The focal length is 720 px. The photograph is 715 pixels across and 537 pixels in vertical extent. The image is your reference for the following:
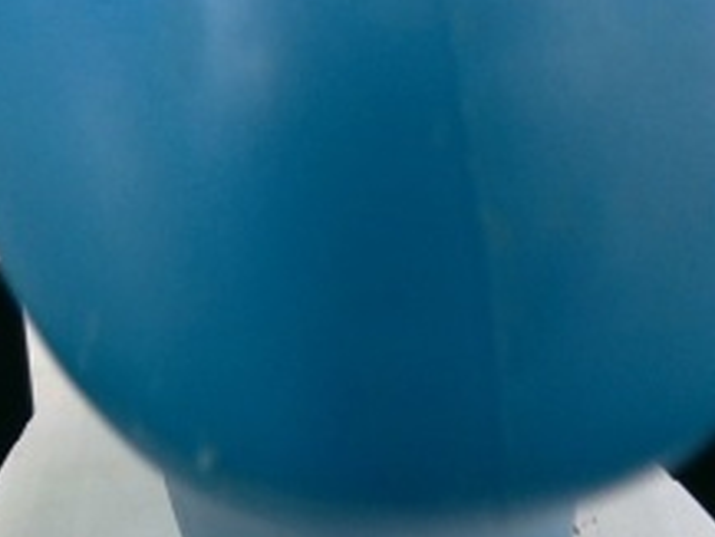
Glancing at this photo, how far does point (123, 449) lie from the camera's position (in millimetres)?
188

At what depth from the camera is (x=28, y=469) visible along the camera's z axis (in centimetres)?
18.4

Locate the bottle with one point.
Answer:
(373,172)

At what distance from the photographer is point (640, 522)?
17.7cm

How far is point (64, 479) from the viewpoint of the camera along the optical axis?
182 millimetres

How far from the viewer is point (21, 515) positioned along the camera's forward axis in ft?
0.576

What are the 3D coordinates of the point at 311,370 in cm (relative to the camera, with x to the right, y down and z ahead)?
(-0.3, 0.7, 5.0)

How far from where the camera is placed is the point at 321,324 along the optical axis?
0.162 feet

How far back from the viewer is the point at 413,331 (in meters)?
0.050

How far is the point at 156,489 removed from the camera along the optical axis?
180 mm
